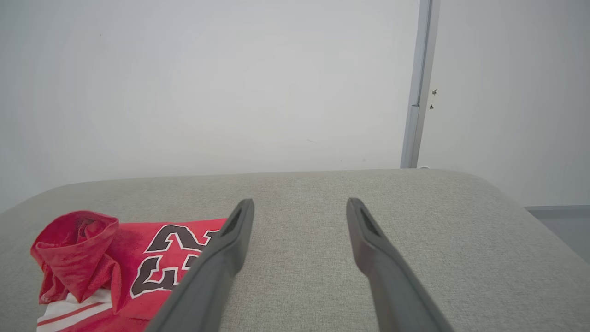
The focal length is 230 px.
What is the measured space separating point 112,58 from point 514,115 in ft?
3.544

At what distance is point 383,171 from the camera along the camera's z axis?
454 millimetres

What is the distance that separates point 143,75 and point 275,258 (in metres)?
0.602

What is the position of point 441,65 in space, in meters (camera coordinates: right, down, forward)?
(0.369, -0.247, 0.556)

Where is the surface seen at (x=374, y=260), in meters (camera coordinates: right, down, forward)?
(0.027, 0.033, 0.076)

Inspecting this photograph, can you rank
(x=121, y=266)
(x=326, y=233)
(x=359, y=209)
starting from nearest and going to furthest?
(x=359, y=209), (x=121, y=266), (x=326, y=233)

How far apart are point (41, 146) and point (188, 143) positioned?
0.514 m

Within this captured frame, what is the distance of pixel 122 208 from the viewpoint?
406 mm

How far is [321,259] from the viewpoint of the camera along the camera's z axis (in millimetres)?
264

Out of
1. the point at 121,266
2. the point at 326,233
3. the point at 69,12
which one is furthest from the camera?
the point at 69,12

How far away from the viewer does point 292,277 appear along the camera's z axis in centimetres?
24.7

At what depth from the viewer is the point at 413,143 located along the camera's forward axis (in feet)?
2.072

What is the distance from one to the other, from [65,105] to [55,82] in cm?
6.6

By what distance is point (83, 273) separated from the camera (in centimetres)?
19.4

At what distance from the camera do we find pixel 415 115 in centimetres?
59.9

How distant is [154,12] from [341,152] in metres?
0.576

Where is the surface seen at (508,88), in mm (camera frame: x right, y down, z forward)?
(560, -199, 569)

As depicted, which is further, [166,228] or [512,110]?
[512,110]

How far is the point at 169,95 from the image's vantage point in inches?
24.03

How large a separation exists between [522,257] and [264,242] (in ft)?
0.982

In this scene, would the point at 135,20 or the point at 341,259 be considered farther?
the point at 135,20

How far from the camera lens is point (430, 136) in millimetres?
638

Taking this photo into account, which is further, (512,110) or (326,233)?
(512,110)
